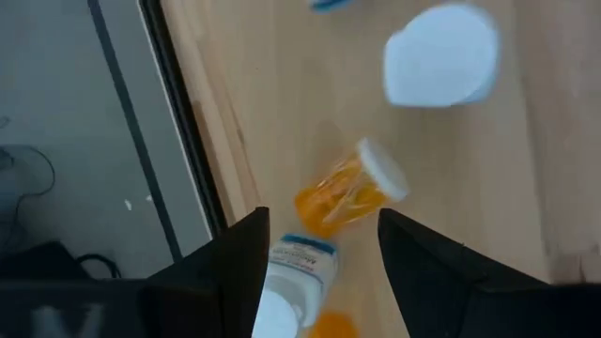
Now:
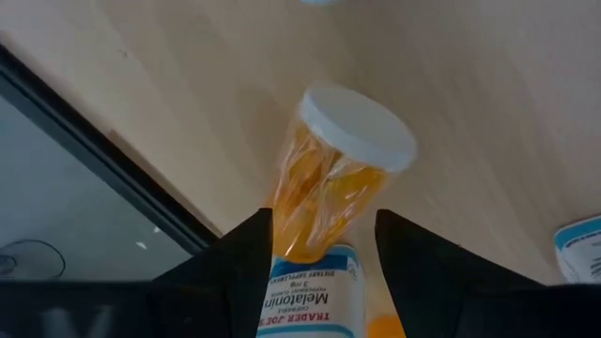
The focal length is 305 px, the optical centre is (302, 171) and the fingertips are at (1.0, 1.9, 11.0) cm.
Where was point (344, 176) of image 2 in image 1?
[365, 191]
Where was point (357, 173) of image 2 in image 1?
[373, 190]
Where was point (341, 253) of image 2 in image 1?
[330, 246]
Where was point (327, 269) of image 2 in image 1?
[320, 250]
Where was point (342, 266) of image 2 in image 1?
[330, 252]
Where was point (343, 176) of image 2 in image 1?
[364, 191]
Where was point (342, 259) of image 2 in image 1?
[330, 249]
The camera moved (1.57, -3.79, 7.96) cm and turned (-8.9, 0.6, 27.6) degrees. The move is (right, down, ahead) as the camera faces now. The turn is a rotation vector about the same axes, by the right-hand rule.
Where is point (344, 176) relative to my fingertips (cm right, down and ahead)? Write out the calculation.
In image 1: (365, 191)
Lens distortion: small
Corrected for the turn = (365, 191) rotated by (8.9, -0.6, -27.6) degrees = (353, 114)
Disparity in y = 114 − 176 = -62 px
Pixels from centre = 114 − 171 = -57 px
Depth = (focal length × move down − pixels from centre × move ahead) / disparity = (305 × (-3.79) − (-57) × 7.96) / (-62) = (-1155.95 − (-453.72)) / (-62) = -702.23 / (-62) = 11.3 cm
Right of the camera = (x − centre x) × depth / focal length = (344 − 302) × 11.3 / 305 = 1.6 cm
Down from the camera = (y − centre y) × depth / focal length = (176 − 171) × 11.3 / 305 = 0.2 cm
From the fingertips = (right, down, depth) − fingertips = (1.6, 0.2, 11.3) − (1.0, 1.9, 11.0) = (0.6, -1.7, 0.3) cm
Between the fingers? maybe
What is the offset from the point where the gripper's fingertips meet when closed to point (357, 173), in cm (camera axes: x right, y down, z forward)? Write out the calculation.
In image 1: (373, 190)
Lens distortion: small
Corrected for the turn = (373, 190) rotated by (8.9, -0.6, -27.6) degrees = (360, 110)
Disparity in y = 110 − 173 = -63 px
Pixels from centre = 110 − 171 = -61 px
Depth = (focal length × move down − pixels from centre × move ahead) / disparity = (305 × (-3.79) − (-61) × 7.96) / (-63) = (-1155.95 − (-485.56)) / (-63) = -670.39 / (-63) = 10.6 cm
Right of the camera = (x − centre x) × depth / focal length = (357 − 302) × 10.6 / 305 = 1.9 cm
Down from the camera = (y − centre y) × depth / focal length = (173 − 171) × 10.6 / 305 = 0.1 cm
From the fingertips = (right, down, depth) − fingertips = (1.9, 0.1, 10.6) − (1.0, 1.9, 11.0) = (0.9, -1.8, -0.4) cm
Between the fingers? no
